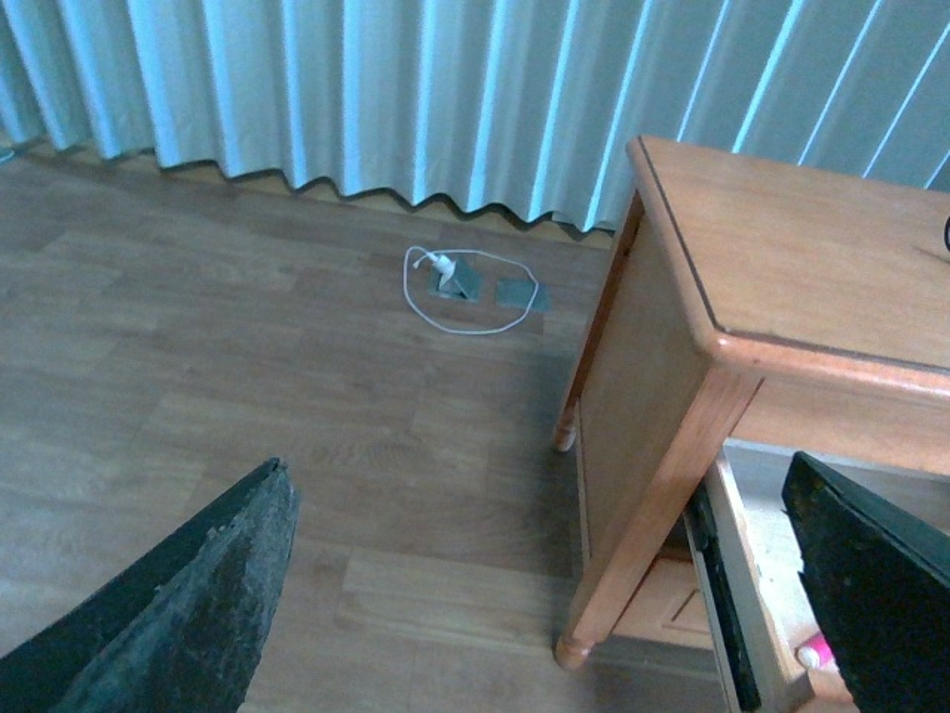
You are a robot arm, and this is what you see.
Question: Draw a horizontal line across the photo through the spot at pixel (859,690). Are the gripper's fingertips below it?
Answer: no

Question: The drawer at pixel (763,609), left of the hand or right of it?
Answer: right

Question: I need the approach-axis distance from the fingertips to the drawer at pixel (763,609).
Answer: 0.161 m

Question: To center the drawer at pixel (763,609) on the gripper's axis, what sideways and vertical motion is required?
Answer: right by 0.170 m; down by 0.247 m

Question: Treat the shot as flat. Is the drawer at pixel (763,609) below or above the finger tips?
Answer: below

